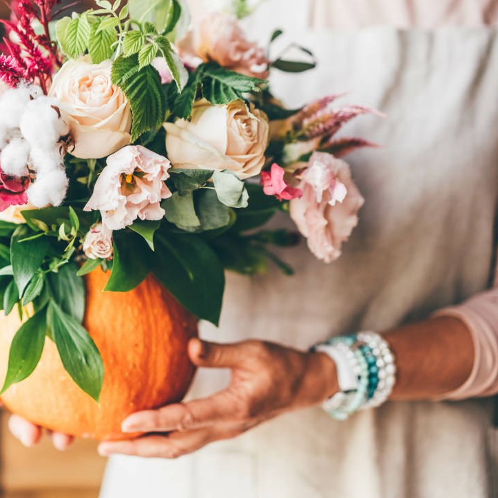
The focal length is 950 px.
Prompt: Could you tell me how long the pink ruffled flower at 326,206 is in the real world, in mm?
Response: 77 millimetres or so.

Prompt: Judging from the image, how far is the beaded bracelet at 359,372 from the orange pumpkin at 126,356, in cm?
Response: About 21.2 centimetres.

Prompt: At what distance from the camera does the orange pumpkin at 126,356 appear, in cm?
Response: Estimated at 68.7 centimetres.

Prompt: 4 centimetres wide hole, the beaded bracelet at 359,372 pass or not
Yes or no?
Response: No.

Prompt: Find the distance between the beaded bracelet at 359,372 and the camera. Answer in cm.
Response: About 77.5 centimetres from the camera.

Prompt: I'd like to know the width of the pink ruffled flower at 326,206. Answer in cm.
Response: It measures about 5.1 centimetres.

